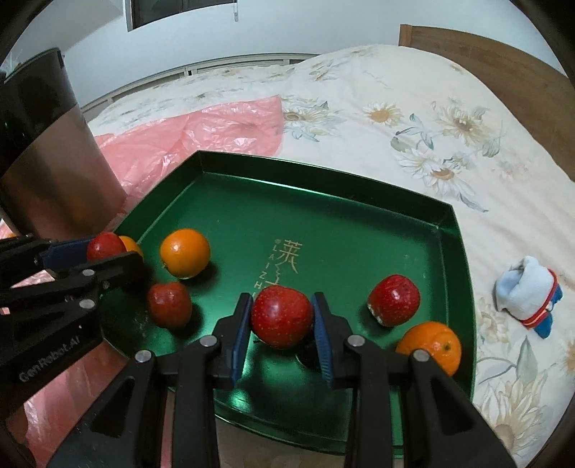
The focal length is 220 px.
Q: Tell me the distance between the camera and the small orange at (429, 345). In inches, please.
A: 3.6 in.
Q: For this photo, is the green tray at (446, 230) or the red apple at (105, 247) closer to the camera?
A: The red apple.
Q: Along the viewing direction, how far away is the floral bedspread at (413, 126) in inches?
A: 13.0 in.
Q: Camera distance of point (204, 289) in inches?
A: 6.2 in.
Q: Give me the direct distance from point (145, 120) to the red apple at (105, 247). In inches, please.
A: 21.6 in.
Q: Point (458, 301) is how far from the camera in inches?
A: 5.0 in.
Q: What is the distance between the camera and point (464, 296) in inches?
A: 4.8 in.
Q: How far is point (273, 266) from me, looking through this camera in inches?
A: 6.7 in.
